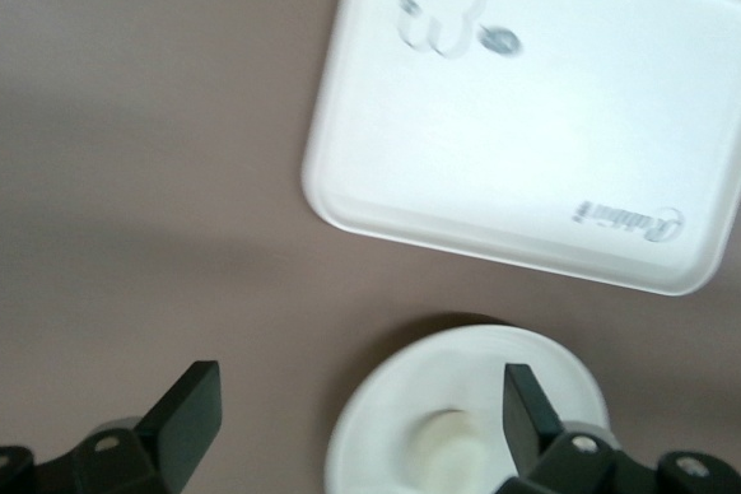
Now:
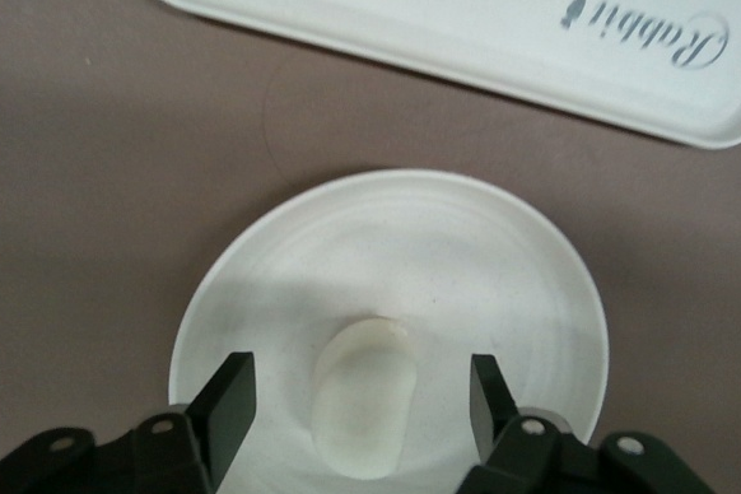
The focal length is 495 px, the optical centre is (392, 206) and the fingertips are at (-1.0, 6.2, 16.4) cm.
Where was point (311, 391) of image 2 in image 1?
[416, 464]
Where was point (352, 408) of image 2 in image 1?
[446, 475]
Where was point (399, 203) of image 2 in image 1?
[471, 339]
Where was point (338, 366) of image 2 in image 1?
[433, 446]
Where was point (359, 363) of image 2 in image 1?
[447, 443]
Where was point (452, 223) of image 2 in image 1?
[504, 348]
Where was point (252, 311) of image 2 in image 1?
[376, 412]
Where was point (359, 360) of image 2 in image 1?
[447, 441]
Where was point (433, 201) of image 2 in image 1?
[493, 338]
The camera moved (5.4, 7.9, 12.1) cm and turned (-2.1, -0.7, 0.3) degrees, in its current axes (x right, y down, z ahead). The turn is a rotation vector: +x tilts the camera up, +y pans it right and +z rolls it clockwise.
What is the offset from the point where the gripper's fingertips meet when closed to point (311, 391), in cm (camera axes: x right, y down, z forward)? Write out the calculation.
Match in image 1: (416, 464)
Lens distortion: small
With the camera's turn undone = (416, 464) rotated by (2.1, 0.7, -0.3) degrees = (423, 441)
Disparity in x = 423 - 311 = 112 px
Pixels from centre = 423 - 392 = 31 px
Depth = (focal length × move right - pixels from centre × move ahead) / disparity = (495 × 5.4 - 31 × 12.1) / 112 = (2673 - 375.1) / 112 = 2297.9 / 112 = 20.5 cm
Right of the camera = (x - centre x) × depth / focal length = (311 - 392) × 20.5 / 495 = -3.4 cm
Down from the camera = (y - centre y) × depth / focal length = (391 - 206) × 20.5 / 495 = 7.7 cm
Offset = (right, down, depth) - fingertips = (-3.4, 7.7, 20.5) - (-1.0, 6.2, 16.4) = (-2.4, 1.5, 4.1) cm
Is that point where the fingertips would close? no
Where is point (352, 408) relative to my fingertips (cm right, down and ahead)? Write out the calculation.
Match in image 1: (446, 475)
Lens distortion: small
With the camera's turn undone = (446, 475) rotated by (2.1, 0.7, -0.3) degrees = (452, 452)
Disparity in x = 452 - 352 = 100 px
Pixels from centre = 452 - 392 = 60 px
Depth = (focal length × move right - pixels from centre × move ahead) / disparity = (495 × 5.4 - 60 × 12.1) / 100 = (2673 - 726) / 100 = 1947 / 100 = 19.5 cm
Right of the camera = (x - centre x) × depth / focal length = (352 - 392) × 19.5 / 495 = -1.6 cm
Down from the camera = (y - centre y) × depth / focal length = (408 - 206) × 19.5 / 495 = 8.0 cm
Offset = (right, down, depth) - fingertips = (-1.6, 8.0, 19.5) - (-1.0, 6.2, 16.4) = (-0.6, 1.8, 3.1) cm
Is that point where the fingertips would close? no
